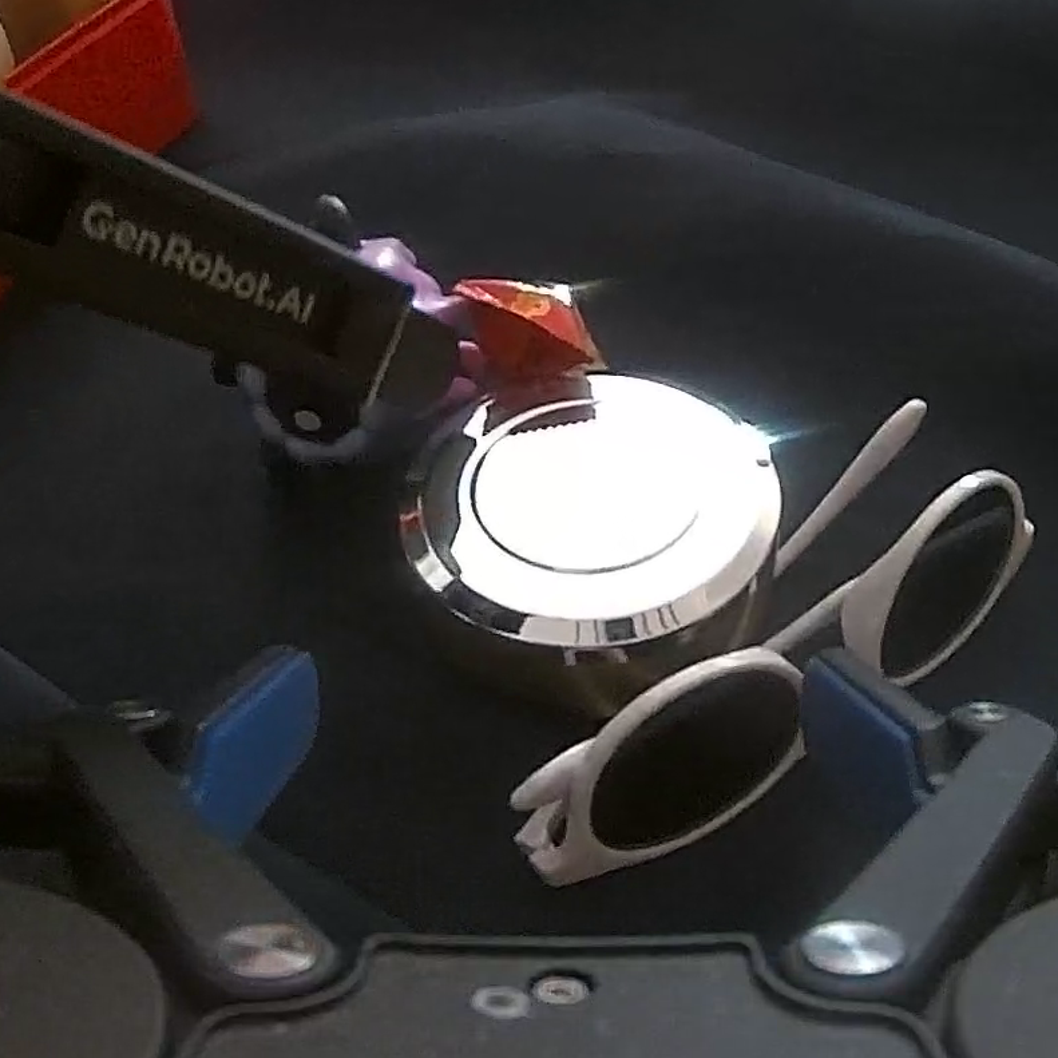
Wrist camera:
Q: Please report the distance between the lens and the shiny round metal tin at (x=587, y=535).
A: 18.8cm.
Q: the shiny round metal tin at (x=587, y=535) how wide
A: 7.4cm.
